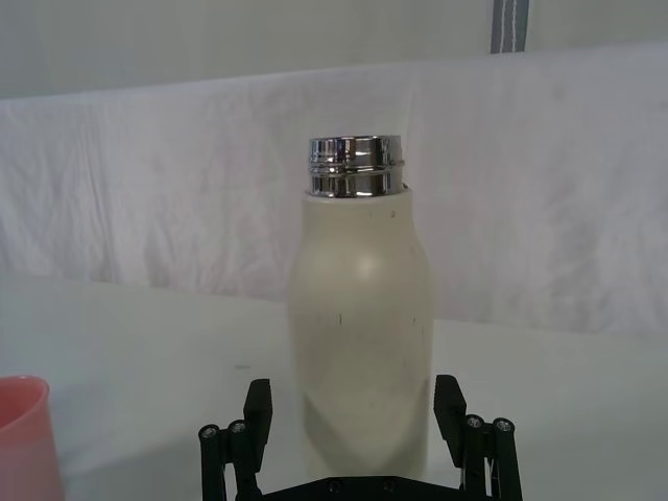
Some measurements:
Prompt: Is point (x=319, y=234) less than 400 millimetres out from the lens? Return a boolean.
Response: True

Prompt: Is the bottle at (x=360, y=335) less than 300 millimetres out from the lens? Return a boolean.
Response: True

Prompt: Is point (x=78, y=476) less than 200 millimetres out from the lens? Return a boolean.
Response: False

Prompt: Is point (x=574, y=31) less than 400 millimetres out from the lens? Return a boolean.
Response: False

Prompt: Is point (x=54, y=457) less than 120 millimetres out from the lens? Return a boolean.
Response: False

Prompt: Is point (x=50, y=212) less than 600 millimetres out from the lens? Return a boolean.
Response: False

